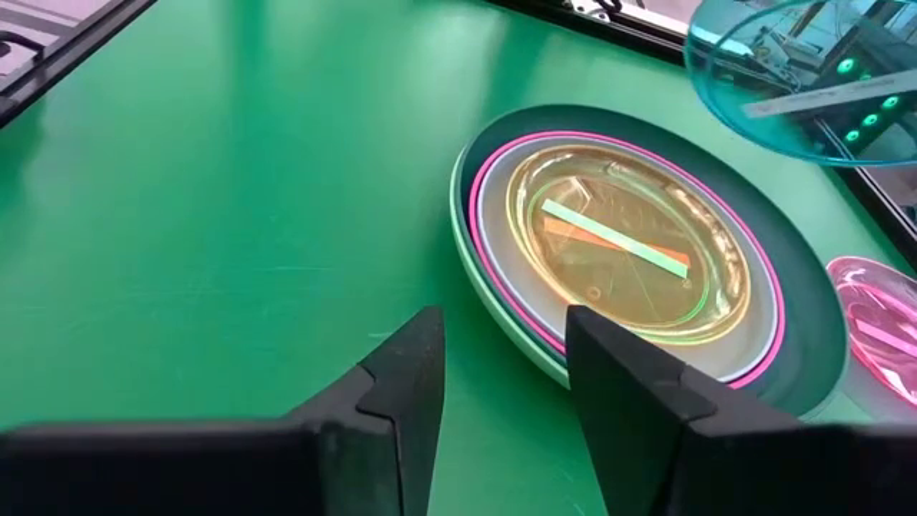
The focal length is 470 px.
The gripper's vertical error to the dark green large plate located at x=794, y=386, expressed in its own frame, is 86 mm down.
To be level with the dark green large plate, the gripper must still advance 99 mm.
In the left-right direction, the dark green large plate is displaced from the claw by 158 mm right.
